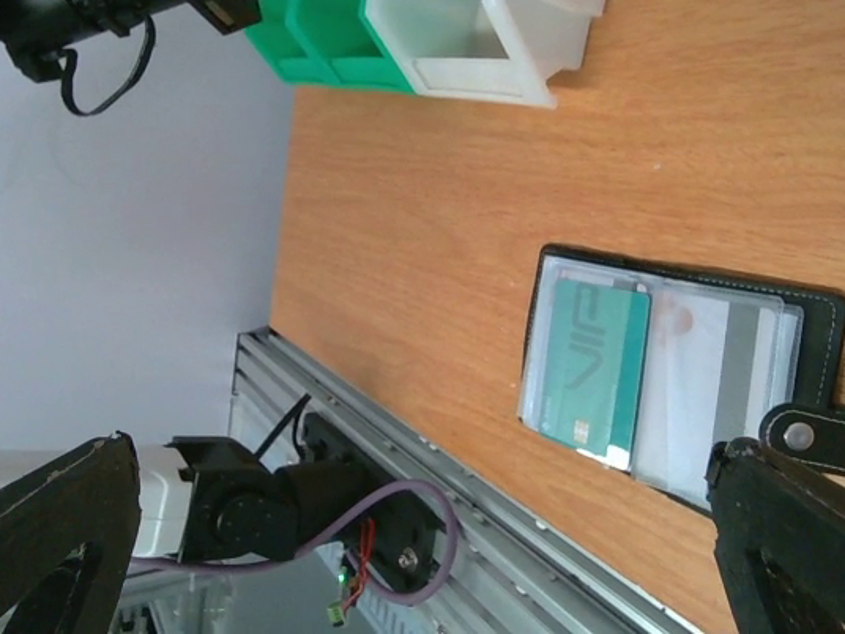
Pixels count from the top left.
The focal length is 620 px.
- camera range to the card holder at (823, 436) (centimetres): 20.9
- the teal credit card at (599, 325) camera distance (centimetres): 30.5
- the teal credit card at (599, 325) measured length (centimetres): 8.4
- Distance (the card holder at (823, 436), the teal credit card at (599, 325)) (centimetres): 11.1
